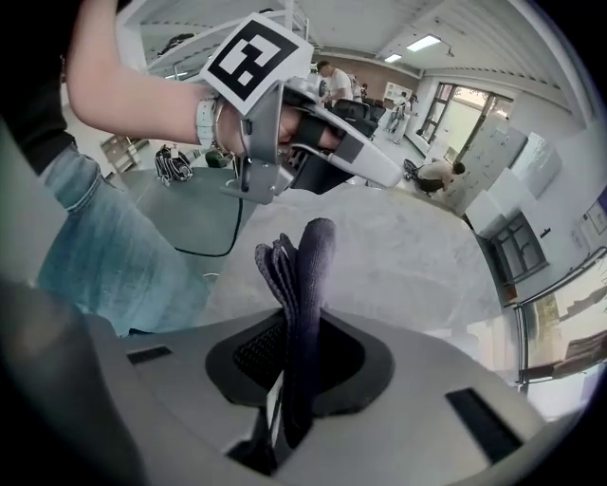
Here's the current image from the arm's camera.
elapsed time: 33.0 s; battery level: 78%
Tell me the distance from the viewpoint to the folded cloth @ x=303, y=274. Roughly is fine. -> 0.09 m.
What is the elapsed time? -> 33.0 s
distance camera the spot at x=385, y=167
Roughly is fine. -> 0.11 m.
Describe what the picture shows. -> A gripper holds a folded dark cloth over a pale tabletop, while a person's arm with a second device reaches in and other people are in the room behind.
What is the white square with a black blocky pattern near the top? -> A printed fiducial marker
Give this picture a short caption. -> Gripper holding a dark cloth
